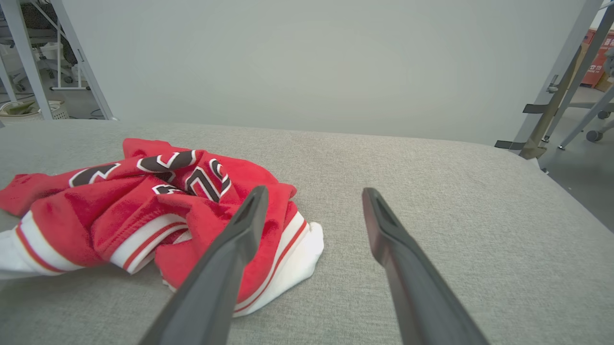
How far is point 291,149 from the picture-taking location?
355 millimetres

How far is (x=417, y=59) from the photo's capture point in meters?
0.489

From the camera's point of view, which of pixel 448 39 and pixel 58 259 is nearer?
pixel 58 259

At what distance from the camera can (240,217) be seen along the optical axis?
8.9cm

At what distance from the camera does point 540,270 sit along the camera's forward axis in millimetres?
197

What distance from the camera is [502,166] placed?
0.340 m

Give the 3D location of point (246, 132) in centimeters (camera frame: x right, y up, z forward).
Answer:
(-10.5, 7.1, 41.5)

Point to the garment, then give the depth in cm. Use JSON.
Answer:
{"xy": [158, 205], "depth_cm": 18.1}

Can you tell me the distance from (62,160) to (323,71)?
498 mm

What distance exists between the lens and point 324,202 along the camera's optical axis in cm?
25.6

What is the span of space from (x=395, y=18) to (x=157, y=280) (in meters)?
0.560

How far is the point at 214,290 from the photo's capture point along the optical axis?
63mm

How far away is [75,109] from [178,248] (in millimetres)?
2002

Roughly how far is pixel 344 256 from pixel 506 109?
0.558 meters

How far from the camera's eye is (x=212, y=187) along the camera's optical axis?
0.188m

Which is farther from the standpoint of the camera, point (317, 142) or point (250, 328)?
point (317, 142)

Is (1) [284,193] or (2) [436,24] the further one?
(2) [436,24]

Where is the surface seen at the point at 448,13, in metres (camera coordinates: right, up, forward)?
(0.271, 0.302, 0.434)
